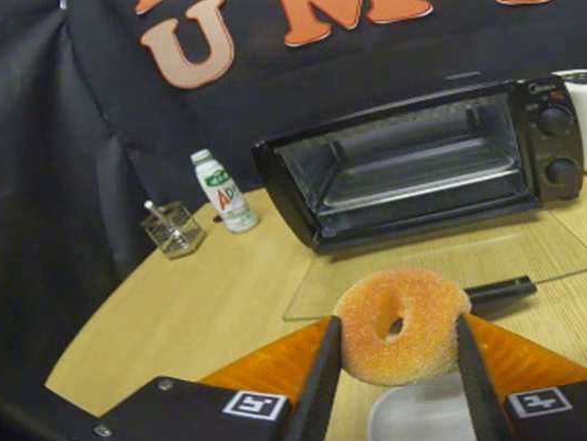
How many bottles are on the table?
One.
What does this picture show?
A gripper with orange and black fingers holds an orange-brown ring that looks like a donut or bagel above a wooden table, with a black toaster oven, a white bottle and a small wire holder behind it.
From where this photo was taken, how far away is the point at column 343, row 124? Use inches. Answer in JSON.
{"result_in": 14.3}
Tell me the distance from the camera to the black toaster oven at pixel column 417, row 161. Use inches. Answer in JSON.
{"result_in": 18.8}
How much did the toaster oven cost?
The photo can't show that.
